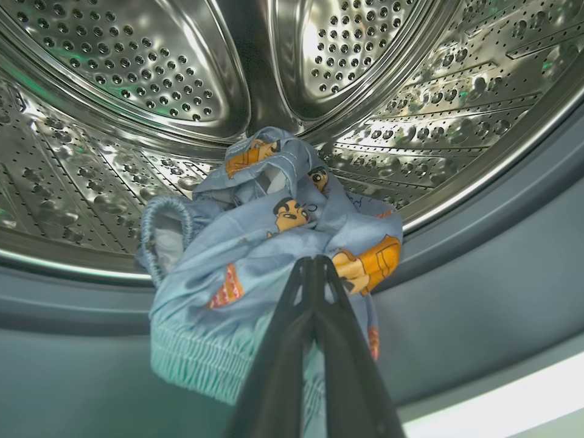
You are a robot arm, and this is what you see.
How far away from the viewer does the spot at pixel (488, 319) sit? I'd say 0.116 m.
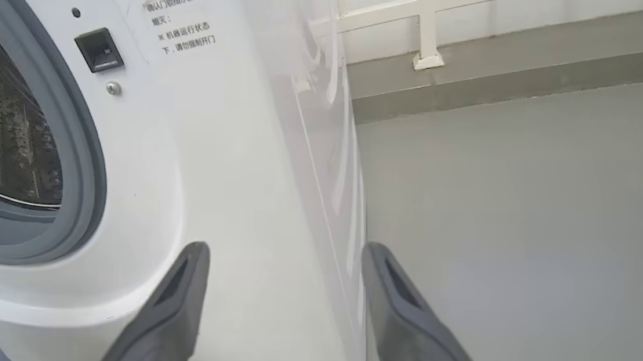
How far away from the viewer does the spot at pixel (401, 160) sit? I'd say 0.821 m.
